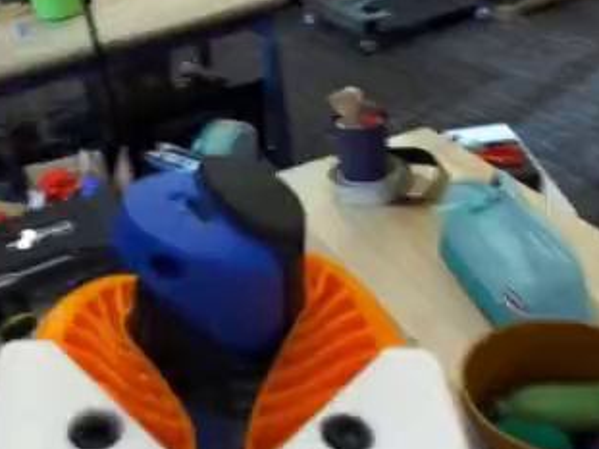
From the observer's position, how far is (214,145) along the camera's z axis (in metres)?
1.203

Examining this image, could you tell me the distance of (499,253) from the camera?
2.357ft

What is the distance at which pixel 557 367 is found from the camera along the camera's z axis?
590 millimetres

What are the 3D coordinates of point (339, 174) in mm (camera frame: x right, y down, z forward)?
(51, -66, 953)

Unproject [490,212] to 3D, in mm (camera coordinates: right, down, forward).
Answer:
(192, -11, 760)

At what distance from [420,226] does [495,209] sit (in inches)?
5.54

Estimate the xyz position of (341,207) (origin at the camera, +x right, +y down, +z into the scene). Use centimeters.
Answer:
(5.3, -2.2, 93.6)

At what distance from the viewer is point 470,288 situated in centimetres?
75.5

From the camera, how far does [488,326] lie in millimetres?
730

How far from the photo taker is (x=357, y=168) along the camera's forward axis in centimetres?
92.3

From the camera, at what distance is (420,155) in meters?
1.000

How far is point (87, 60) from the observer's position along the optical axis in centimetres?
181.6

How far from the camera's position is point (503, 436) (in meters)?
0.498
